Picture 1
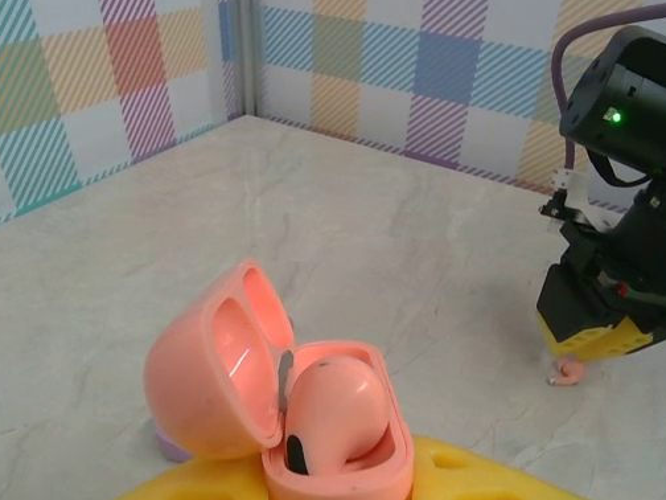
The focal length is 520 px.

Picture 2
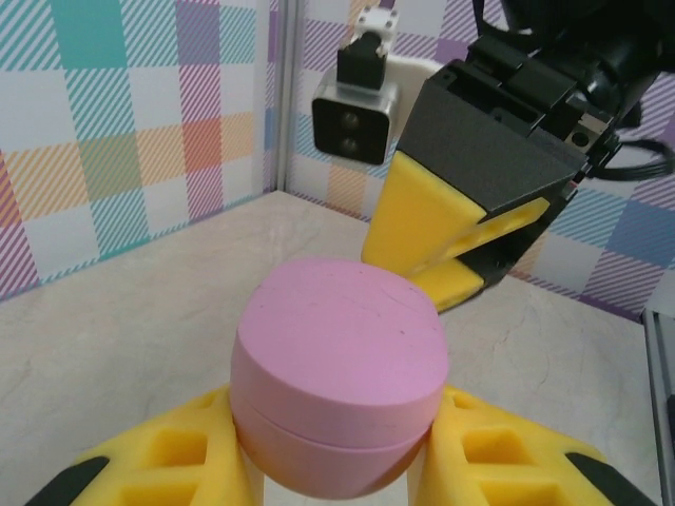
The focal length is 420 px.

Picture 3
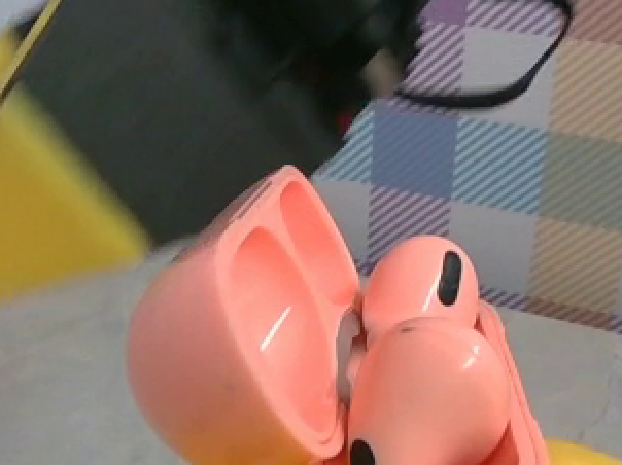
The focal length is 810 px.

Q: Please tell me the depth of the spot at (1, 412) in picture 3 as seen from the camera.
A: 62.1 cm
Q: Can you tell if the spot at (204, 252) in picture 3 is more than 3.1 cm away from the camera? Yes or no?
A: yes
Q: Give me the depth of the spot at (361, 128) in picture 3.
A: 81.9 cm
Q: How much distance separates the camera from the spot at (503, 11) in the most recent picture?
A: 71.2 cm
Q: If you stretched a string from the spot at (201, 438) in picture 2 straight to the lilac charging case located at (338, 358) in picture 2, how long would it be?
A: 2.6 cm
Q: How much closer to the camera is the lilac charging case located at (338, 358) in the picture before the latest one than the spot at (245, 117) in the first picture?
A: 80.9 cm
